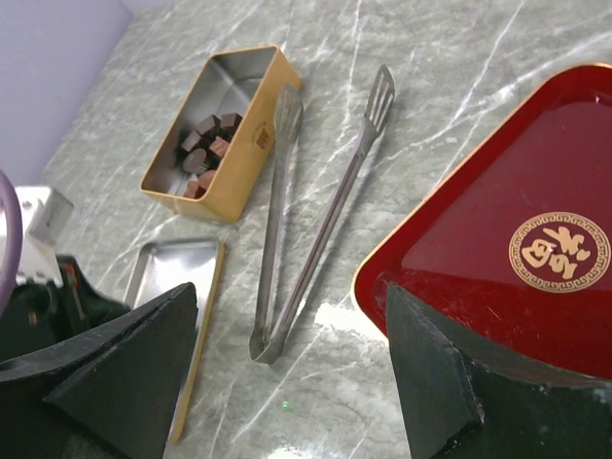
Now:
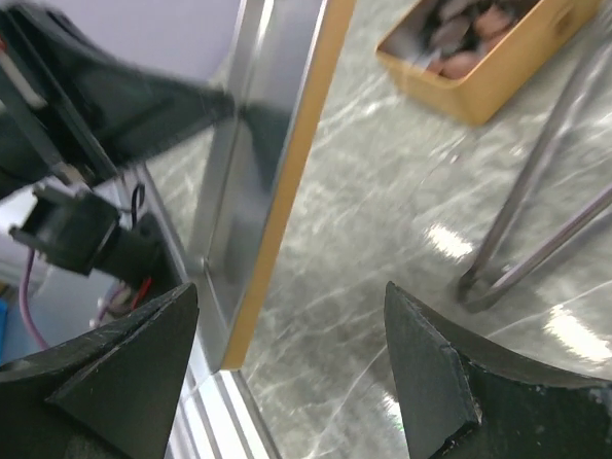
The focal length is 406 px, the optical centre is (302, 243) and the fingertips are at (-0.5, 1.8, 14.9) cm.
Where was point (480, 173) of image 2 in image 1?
[247, 255]
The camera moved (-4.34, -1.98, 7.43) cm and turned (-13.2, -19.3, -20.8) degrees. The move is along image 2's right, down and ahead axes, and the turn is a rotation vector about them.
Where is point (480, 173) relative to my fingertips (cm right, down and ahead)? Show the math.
In image 1: (247, 255)
Lens distortion: small
Without the rotation = (247, 255) rotated by (13.2, 19.3, 20.8) degrees = (400, 165)
Parallax in x = 400 − 480 = -80 px
Pixels from centre = 400 − 302 = 98 px
Depth = (focal length × move right − pixels from centre × move ahead) ÷ parallax = (406 × (-4.34) − 98 × 7.43) ÷ (-80) = (-1762.04 − 728.14) ÷ (-80) = -2490.18 ÷ (-80) = 31.1 cm
Right of the camera = (x − centre x) × depth ÷ focal length = (480 − 302) × 31.1 ÷ 406 = 13.6 cm
Down from the camera = (y − centre y) × depth ÷ focal length = (173 − 243) × 31.1 ÷ 406 = -5.4 cm
Offset = (right, down, depth) − fingertips = (13.6, -5.4, 31.1) − (-0.5, 1.8, 14.9) = (14.1, -7.2, 16.2) cm
Would closing now pinch that exact spot? no
